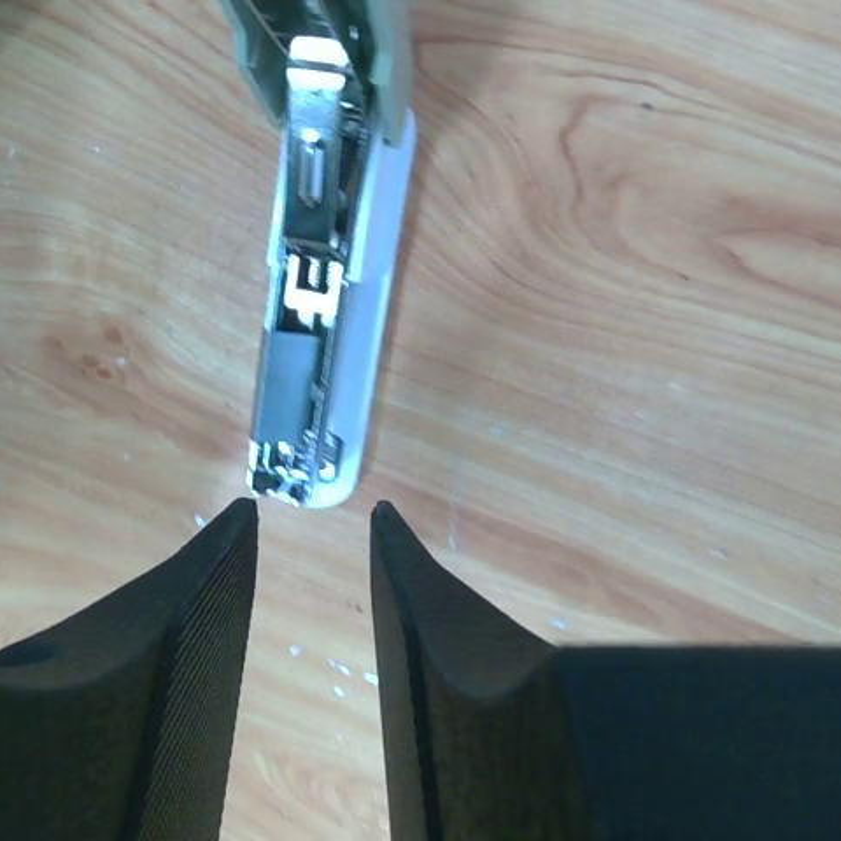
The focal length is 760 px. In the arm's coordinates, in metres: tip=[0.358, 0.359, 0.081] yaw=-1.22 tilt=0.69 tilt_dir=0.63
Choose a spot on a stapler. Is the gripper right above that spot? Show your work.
Stapler: at (319, 48)
Spot straight below the gripper: (362, 452)
Gap right in the image ≈ 0.001 m
Gap up in the image ≈ 0.087 m
Image right, in the arm's axes = (cos(yaw), sin(yaw)) = (cos(-1.22), sin(-1.22)) = (0.344, -0.939)
Image up, in the arm's axes = (-sin(yaw), cos(yaw)) = (0.939, 0.344)
Move = gap right · image right + gap up · image up = 0.001 · (0.344, -0.939) + 0.087 · (0.939, 0.344) = (0.082, 0.029) m
Target = tip + move = (0.358, 0.359) + (0.082, 0.029) = (0.440, 0.388) m
Distance to move = √(0.082² + 0.029²) = 0.087 m
Lined up (within 0.02 m)? 0.087 ≥ 0.02, so no
